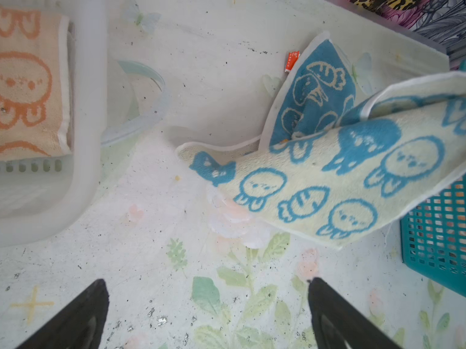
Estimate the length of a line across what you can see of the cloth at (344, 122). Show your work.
Real size ≈ 23.3 cm
Edges: (296, 62), (412, 207)
Size in the image = √((412 - 296)² + (207 - 62)²) = 186 px
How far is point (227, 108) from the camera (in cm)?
27.9
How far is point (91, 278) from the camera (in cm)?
21.0
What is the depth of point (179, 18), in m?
0.266
